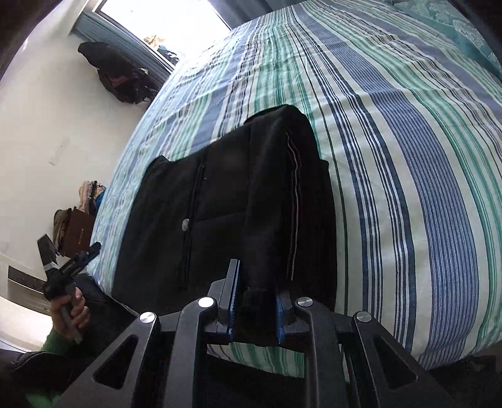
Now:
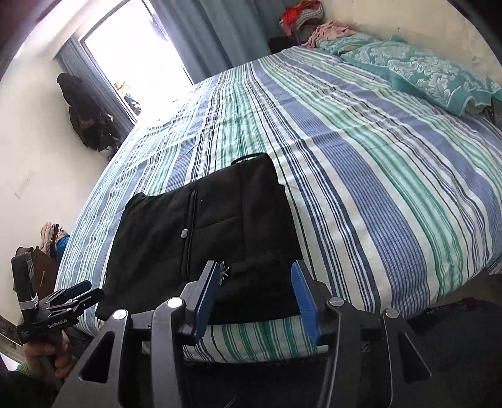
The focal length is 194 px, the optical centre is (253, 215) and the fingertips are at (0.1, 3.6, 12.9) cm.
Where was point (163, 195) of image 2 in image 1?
[179, 162]
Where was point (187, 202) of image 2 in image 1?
[193, 179]
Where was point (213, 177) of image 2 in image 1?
[222, 147]
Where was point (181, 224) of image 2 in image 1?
[184, 208]
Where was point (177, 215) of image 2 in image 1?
[183, 195]
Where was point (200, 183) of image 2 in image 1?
[209, 153]
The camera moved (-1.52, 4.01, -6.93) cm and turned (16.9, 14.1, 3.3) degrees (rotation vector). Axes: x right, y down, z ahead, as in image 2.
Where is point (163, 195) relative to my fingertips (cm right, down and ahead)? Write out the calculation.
Match in image 1: (179, 162)
Lens distortion: small
With the camera's turn undone = (179, 162) rotated by (-16.9, -14.1, -3.3) degrees = (119, 224)
Disparity in x = 119 - 163 = -44 px
Pixels from centre = 119 - 253 = -134 px
Depth = (focal length × move right - pixels from centre × move ahead) / disparity = (194 × (-1.52) - (-134) × (-6.93)) / (-44) = (-294.88 - 928.62) / (-44) = -1223.5 / (-44) = 27.8 cm
Right of the camera ≈ -14.2 cm
Down from the camera ≈ -3.1 cm
Offset = (right, down, depth) - fingertips = (-14.2, -3.1, 27.8) - (0.1, 3.6, 12.9) = (-14.3, -6.7, 14.9) cm
Between the fingers? no
